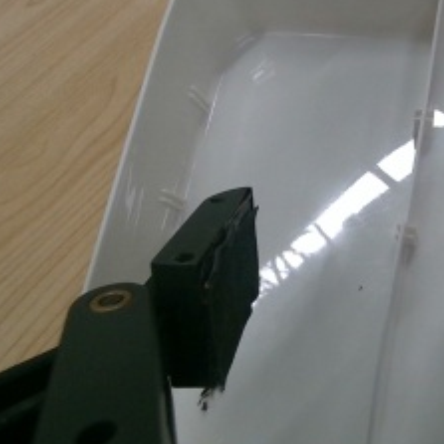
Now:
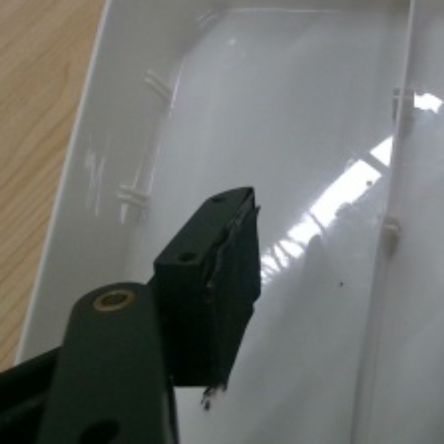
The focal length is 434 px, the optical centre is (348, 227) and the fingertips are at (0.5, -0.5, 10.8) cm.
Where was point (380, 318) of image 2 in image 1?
[396, 321]
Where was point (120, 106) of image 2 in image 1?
[166, 117]
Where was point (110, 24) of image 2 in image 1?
[163, 44]
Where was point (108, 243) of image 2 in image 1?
[149, 245]
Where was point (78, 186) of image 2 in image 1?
[127, 189]
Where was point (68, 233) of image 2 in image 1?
[117, 235]
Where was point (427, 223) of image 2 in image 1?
[442, 234]
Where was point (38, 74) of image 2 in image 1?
[88, 85]
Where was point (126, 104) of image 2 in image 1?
[171, 116]
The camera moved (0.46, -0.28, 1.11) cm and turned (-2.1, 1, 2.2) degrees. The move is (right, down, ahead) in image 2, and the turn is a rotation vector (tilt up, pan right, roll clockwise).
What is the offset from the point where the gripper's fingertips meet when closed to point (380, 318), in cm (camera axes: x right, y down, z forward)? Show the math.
In image 1: (396, 321)
Lens distortion: small
Without the rotation = (396, 321) rotated by (2.1, -1, -2.2) degrees = (391, 303)
Disparity in y = 303 - 318 = -15 px
Pixels from centre = 303 - 227 = 76 px
Depth = (focal length * move down - pixels from centre * move ahead) / disparity = (434 * (-0.28) - 76 * 1.11) / (-15) = (-121.52 - 84.36) / (-15) = -205.88 / (-15) = 13.7 cm
Right of the camera = (x - centre x) * depth / focal length = (380 - 348) * 13.7 / 434 = 1.0 cm
Down from the camera = (y - centre y) * depth / focal length = (318 - 227) * 13.7 / 434 = 2.9 cm
From the fingertips = (right, down, depth) - fingertips = (1.0, 2.9, 13.7) - (0.5, -0.5, 10.8) = (0.5, 3.4, 2.9) cm
Between the fingers? no
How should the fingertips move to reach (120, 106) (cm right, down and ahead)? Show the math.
In image 1: (166, 117)
Lens distortion: small
Without the rotation = (166, 117) rotated by (2.1, -1, -2.2) degrees = (151, 106)
Disparity in x = 151 - 120 = 31 px
Pixels from centre = 151 - 348 = -197 px
Depth = (focal length * move right - pixels from centre * move ahead) / disparity = (434 * 0.46 - (-197) * 1.11) / 31 = (199.64 - (-218.67)) / 31 = 418.31 / 31 = 13.5 cm
Right of the camera = (x - centre x) * depth / focal length = (120 - 348) * 13.5 / 434 = -7.1 cm
Down from the camera = (y - centre y) * depth / focal length = (106 - 227) * 13.5 / 434 = -3.8 cm
From the fingertips = (right, down, depth) - fingertips = (-7.1, -3.8, 13.5) - (0.5, -0.5, 10.8) = (-7.6, -3.3, 2.7) cm
Between the fingers? no
